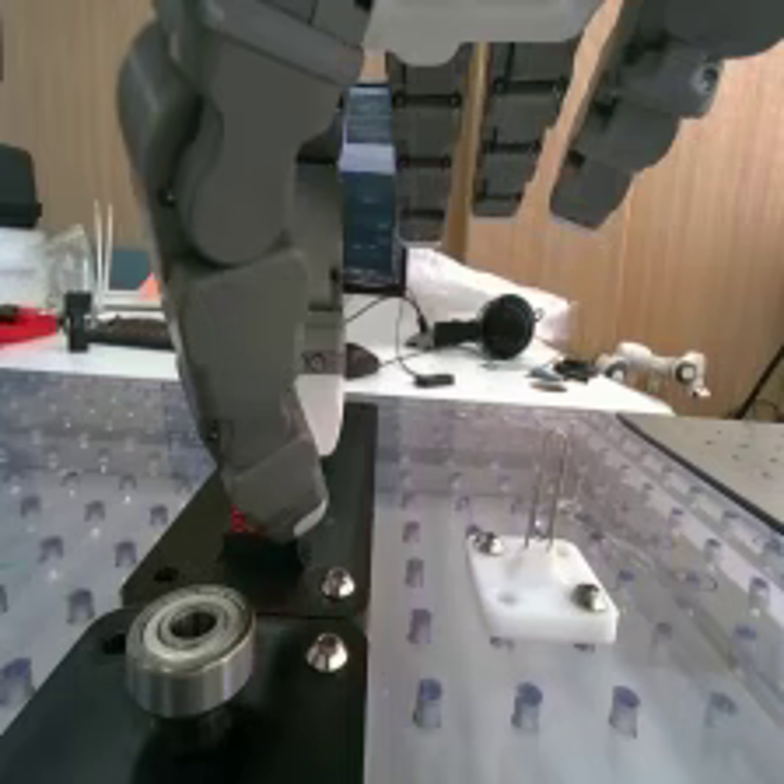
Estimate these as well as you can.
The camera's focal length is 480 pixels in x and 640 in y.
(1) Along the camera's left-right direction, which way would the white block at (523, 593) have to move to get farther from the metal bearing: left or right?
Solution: right
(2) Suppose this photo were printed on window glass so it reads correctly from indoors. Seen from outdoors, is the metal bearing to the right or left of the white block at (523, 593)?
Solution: right
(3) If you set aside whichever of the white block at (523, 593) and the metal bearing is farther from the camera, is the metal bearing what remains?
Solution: yes
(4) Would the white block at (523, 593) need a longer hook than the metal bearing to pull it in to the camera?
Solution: yes
